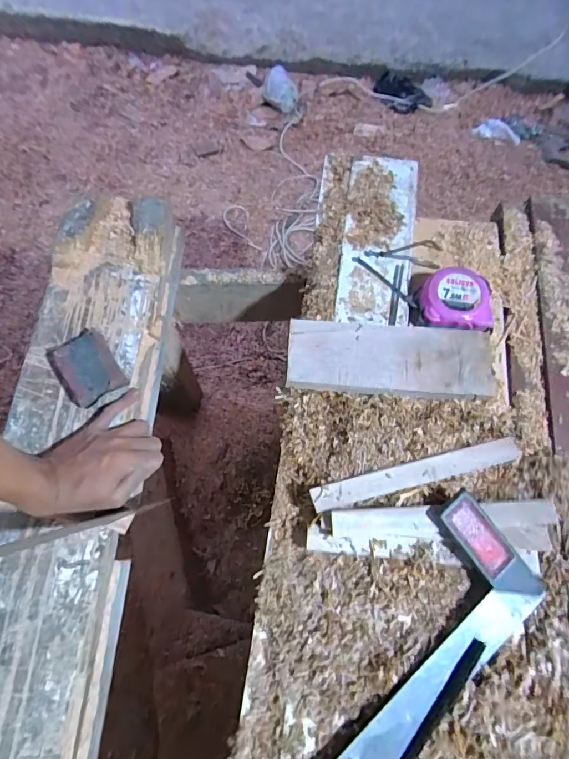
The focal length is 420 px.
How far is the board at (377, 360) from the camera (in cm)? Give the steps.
Edge pixels: (287, 354), (492, 366)
Real span: about 23.0 cm
Apparent span = sqrt((492 - 287)^2 + (366 - 354)^2) = 205 px
Depth = focal length * real span / apparent span = 420 * 23.0 / 205 = 47.1 cm
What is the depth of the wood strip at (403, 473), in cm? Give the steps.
Edge pixels: (313, 502), (517, 446)
Real span: about 21.8 cm
Apparent span = sqrt((517 - 313)^2 + (502 - 446)^2) = 212 px
Depth = focal length * real span / apparent span = 420 * 21.8 / 212 = 43.2 cm
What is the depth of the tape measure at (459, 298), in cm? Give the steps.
Edge pixels: (416, 297), (491, 297)
Real span: about 9.0 cm
Apparent span = 491 - 416 = 75 px
Depth = focal length * real span / apparent span = 420 * 9.0 / 75 = 50.4 cm
